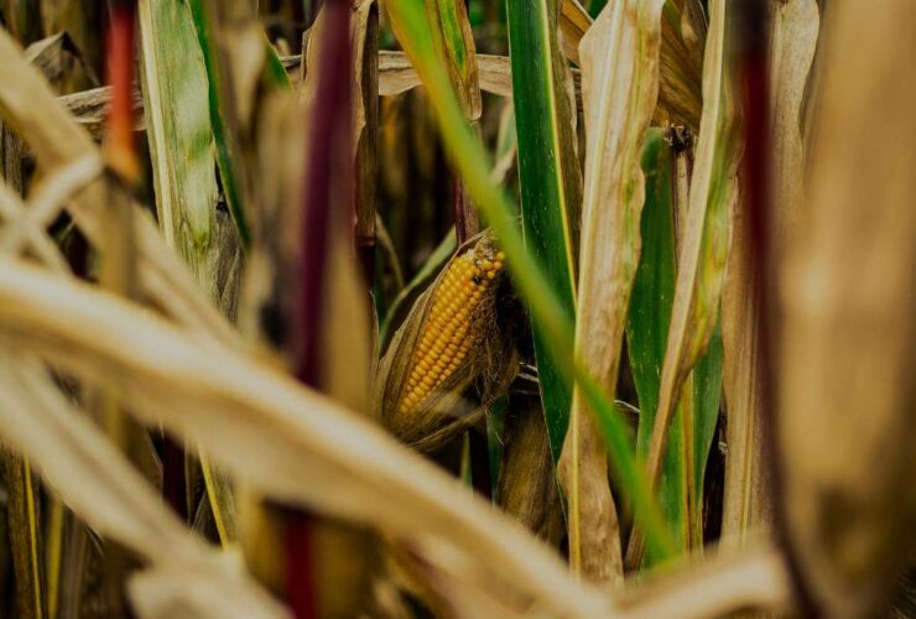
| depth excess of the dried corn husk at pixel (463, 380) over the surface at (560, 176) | 191 millimetres |
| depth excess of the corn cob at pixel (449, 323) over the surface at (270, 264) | 522 millimetres |
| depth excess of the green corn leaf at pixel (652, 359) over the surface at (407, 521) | 433 millimetres |
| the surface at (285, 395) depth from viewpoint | 656 millimetres |
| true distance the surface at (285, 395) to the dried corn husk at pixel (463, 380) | 605 millimetres |
